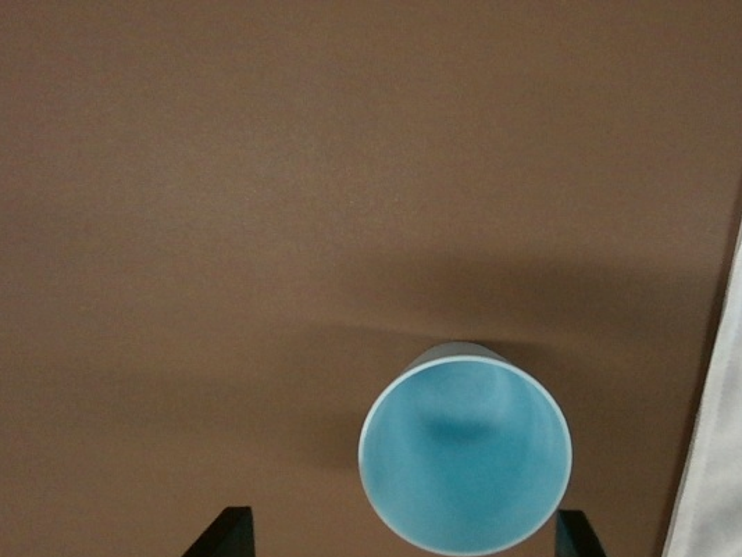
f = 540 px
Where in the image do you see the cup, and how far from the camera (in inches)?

[464, 453], 10.5 inches

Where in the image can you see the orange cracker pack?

There isn't an orange cracker pack in this view.

